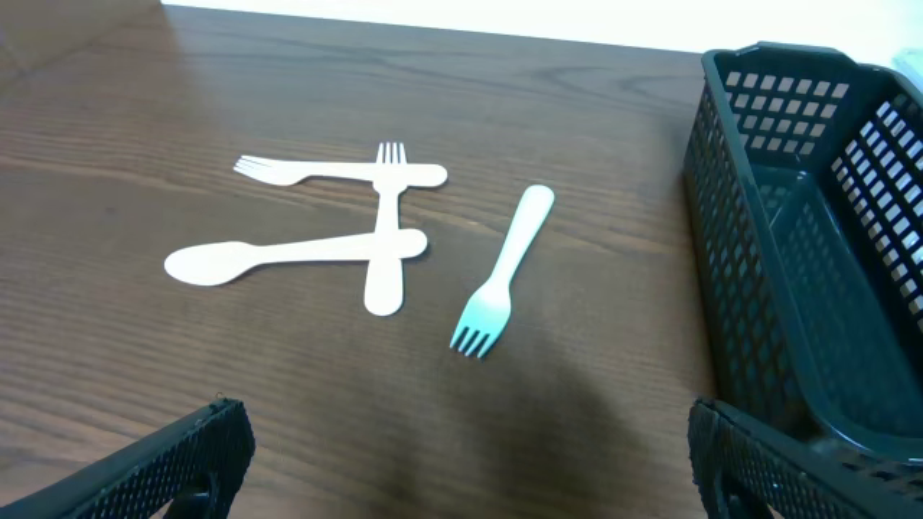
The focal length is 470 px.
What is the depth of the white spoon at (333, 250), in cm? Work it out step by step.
True size: about 16.0 cm
Endpoints: (166, 269), (426, 240)
Size in the image = sqrt((426 - 166)^2 + (269 - 240)^2) = 262 px
Distance from the camera = focal length * true size / size in the image = 470 * 16.0 / 262 = 28.7 cm
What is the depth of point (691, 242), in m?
0.318
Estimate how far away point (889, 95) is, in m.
0.307
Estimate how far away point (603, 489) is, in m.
0.209
